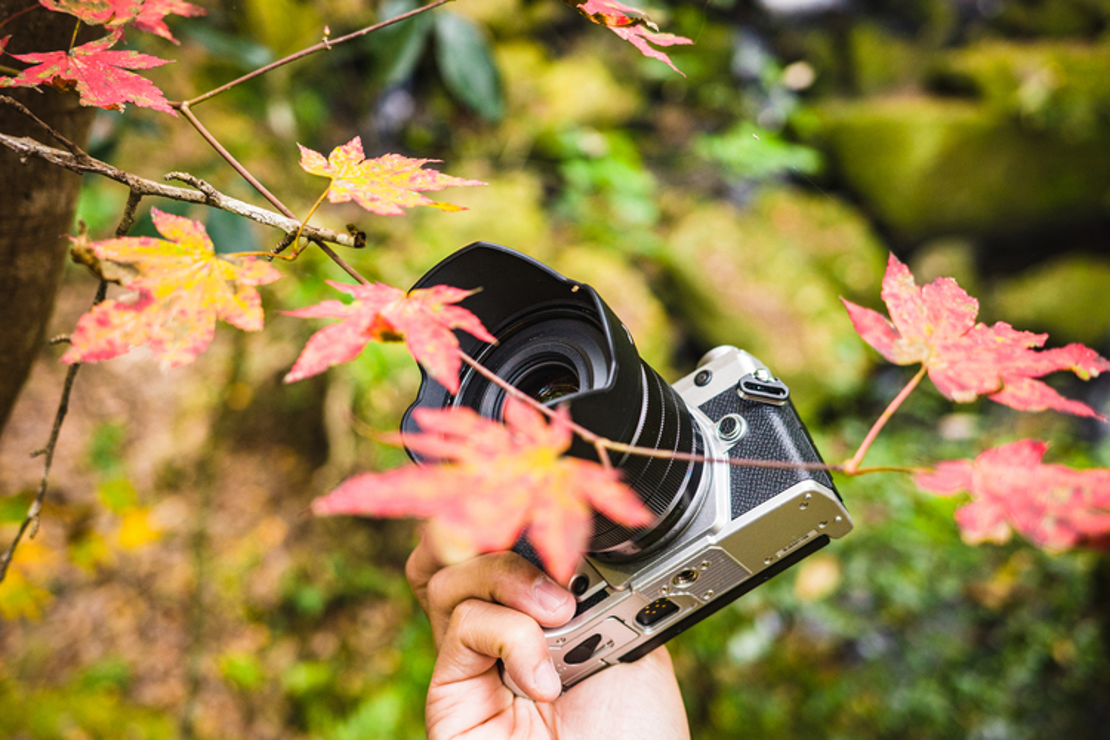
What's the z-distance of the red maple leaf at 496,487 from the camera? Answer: About 155 millimeters from the camera.
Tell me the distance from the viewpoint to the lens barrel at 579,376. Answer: I'd say 230 millimeters.
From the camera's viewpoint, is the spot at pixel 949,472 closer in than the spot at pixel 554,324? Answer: Yes.
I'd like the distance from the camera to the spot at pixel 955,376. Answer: That's 192 millimeters.
